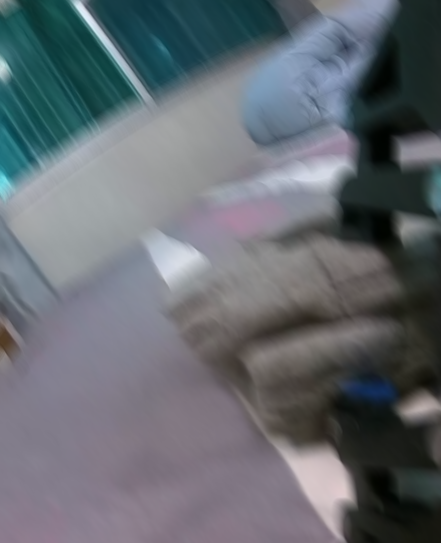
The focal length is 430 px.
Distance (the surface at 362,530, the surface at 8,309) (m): 1.598
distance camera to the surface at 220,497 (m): 0.119
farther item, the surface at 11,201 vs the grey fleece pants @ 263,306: surface at 11,201
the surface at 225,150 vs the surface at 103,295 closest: surface at 103,295
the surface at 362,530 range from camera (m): 0.076
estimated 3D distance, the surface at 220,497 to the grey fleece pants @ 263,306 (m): 0.062
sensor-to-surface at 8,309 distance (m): 1.447
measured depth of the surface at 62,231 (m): 1.605
